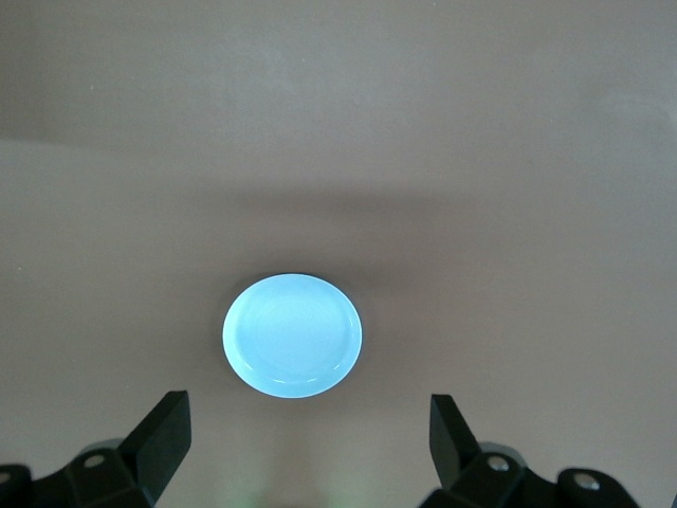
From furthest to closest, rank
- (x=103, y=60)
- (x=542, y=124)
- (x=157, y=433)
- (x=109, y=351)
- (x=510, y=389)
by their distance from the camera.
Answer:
(x=510, y=389)
(x=109, y=351)
(x=542, y=124)
(x=103, y=60)
(x=157, y=433)

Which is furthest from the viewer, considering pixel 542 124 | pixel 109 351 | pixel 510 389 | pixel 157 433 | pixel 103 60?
pixel 510 389

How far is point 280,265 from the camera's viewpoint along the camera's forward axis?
535 mm

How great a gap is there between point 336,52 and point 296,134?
4.08 inches

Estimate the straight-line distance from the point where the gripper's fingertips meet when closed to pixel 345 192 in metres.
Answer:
0.377

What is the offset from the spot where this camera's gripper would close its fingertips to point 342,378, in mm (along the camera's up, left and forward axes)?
(-110, -12, 404)

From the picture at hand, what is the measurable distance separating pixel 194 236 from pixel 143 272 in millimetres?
83

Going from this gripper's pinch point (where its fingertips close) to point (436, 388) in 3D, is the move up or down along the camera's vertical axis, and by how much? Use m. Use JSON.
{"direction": "down", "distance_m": 0.137}

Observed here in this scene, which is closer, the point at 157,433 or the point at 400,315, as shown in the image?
the point at 157,433

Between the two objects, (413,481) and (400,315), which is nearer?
(400,315)

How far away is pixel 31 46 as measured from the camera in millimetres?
446

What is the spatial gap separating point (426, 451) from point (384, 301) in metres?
0.264

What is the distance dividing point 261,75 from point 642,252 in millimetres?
556

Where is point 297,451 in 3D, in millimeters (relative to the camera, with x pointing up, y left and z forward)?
(-297, 66, 618)

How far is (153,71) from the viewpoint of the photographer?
18.12 inches

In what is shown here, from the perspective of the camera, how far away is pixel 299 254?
533 millimetres

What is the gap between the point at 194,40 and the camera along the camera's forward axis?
454 millimetres

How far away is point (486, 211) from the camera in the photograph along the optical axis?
1.744ft

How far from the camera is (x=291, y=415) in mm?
600

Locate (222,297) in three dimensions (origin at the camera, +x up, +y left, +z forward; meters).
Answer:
(-0.056, 0.157, 0.542)

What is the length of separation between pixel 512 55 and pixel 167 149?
42.4cm

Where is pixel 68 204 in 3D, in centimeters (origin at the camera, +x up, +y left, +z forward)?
(6.2, 33.3, 49.5)

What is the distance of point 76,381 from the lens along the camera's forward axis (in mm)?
561

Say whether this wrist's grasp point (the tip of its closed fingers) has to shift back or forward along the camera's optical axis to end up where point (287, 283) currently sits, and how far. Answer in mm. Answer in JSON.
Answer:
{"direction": "forward", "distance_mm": 373}

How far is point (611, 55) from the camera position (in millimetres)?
488

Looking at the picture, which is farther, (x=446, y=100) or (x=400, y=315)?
(x=400, y=315)

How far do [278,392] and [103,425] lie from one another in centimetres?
26.2
